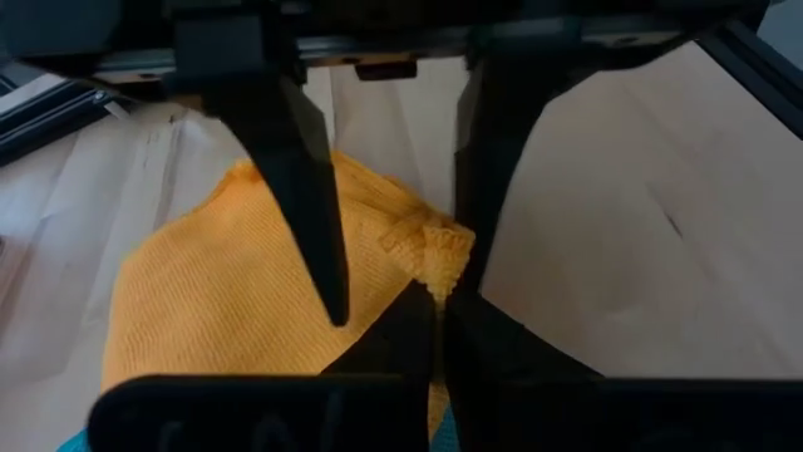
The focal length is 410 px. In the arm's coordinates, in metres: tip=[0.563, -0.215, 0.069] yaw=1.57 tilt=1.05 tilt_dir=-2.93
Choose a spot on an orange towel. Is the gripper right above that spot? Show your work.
Orange towel: pixel (433, 256)
Spot straight below the gripper: (487, 373)
Error right in the picture ≈ 0.001 m
Error up in the picture ≈ 0.007 m
Picture right, in the arm's axes = (cos(yaw), sin(yaw)) = (cos(1.57), sin(1.57)) = (0.001, 1.000)
Picture up, in the arm's axes = (-sin(yaw), cos(yaw)) = (-1.000, 0.001)
Move = error right × picture right + error up × picture up = 0.001 × (0.001, 1.000) + 0.007 × (-1.000, 0.001) = (-0.007, 0.001) m
Target = tip + move = (0.563, -0.215) + (-0.007, 0.001) = (0.556, -0.214) m
Length of the move = √((-0.007)² + 0.001²) = 0.007 m
Lined up (within 0.02 m)? 0.007 < 0.02, so yes
